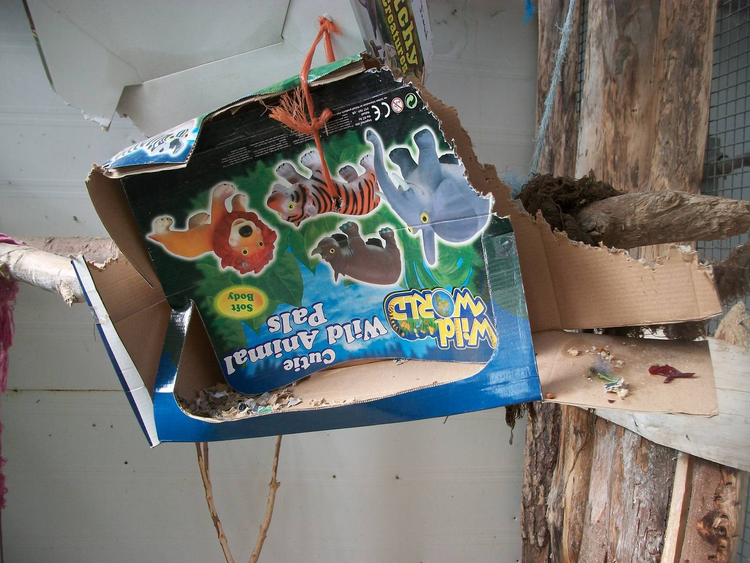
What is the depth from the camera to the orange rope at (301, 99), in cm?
83.0
